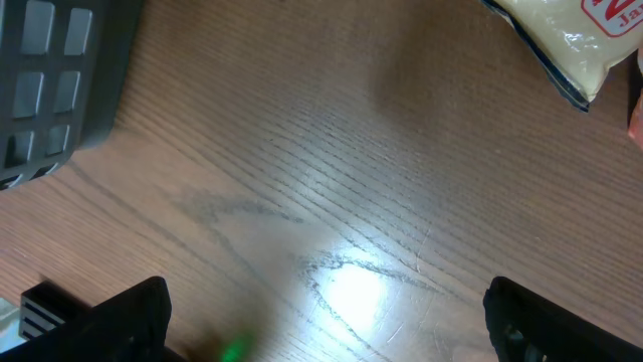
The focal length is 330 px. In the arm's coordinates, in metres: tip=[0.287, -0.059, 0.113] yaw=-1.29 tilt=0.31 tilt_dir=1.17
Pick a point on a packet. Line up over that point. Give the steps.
Packet: pixel (581, 34)
Where the gripper would land: (368, 184)
Gap right in the image ≈ 0.088 m
Gap up in the image ≈ 0.082 m
Image right, in the arm's axes = (cos(yaw), sin(yaw)) = (cos(-1.29), sin(-1.29)) = (0.277, -0.961)
Image up, in the arm's axes = (-sin(yaw), cos(yaw)) = (0.961, 0.277)
Move = gap right × image right + gap up × image up = 0.088 × (0.277, -0.961) + 0.082 × (0.961, 0.277) = (0.103, -0.062) m
Target = tip + move = (0.287, -0.059) + (0.103, -0.062) = (0.390, -0.121) m
Length of the move = √(0.103² + (-0.062)²) = 0.120 m
Lined up before moving (within 0.02 m)? 0.120 ≥ 0.02, so no
